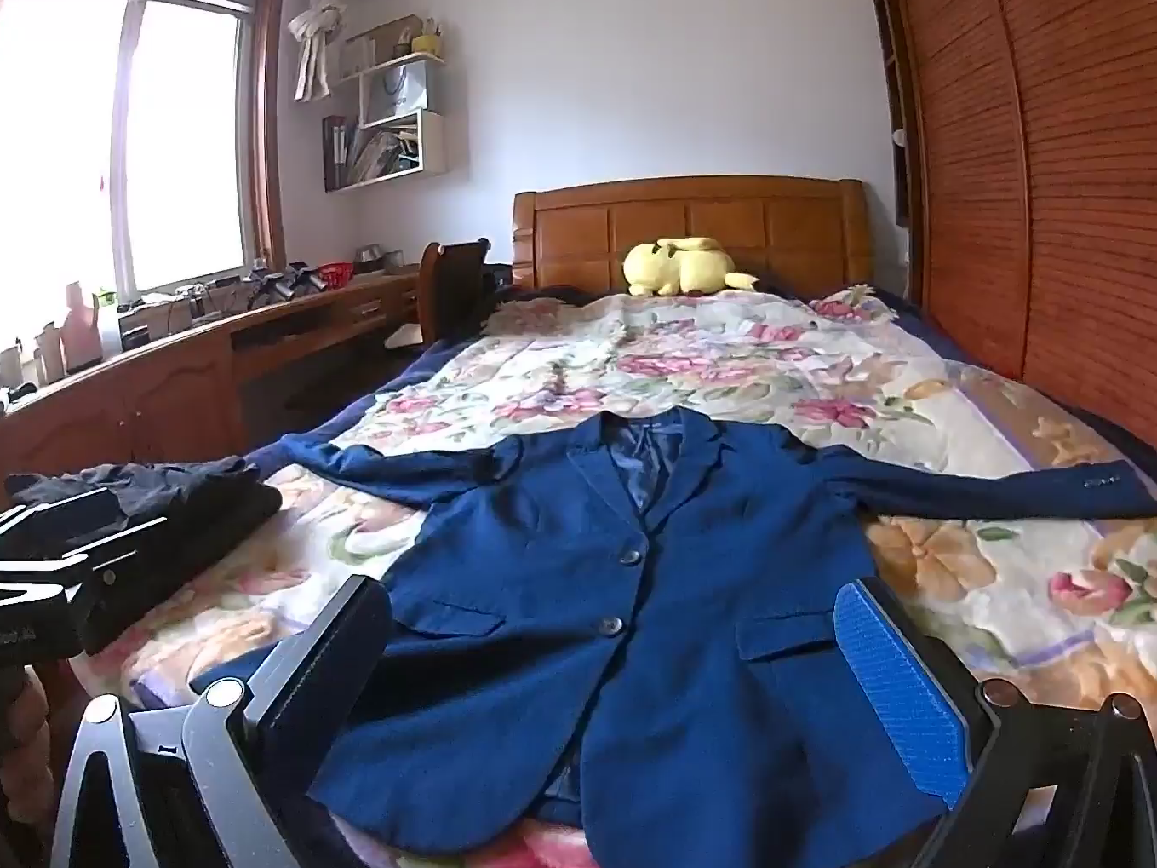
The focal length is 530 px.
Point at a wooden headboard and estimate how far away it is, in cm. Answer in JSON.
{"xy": [799, 232], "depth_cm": 181.9}
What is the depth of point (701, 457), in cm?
64.2
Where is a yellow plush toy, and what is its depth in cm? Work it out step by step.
Pixel: (667, 267)
Edges: (623, 268), (733, 263)
Span in the image = √((733 - 623)² + (268 - 263)²) = 110 px
Real span ≈ 37.7 cm
Depth = focal length · real span / span in the image = 530 · 37.7 / 110 = 181.6 cm
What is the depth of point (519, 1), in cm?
170.5
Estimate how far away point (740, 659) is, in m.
0.313
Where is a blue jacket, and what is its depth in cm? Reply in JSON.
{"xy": [615, 597], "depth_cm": 39.4}
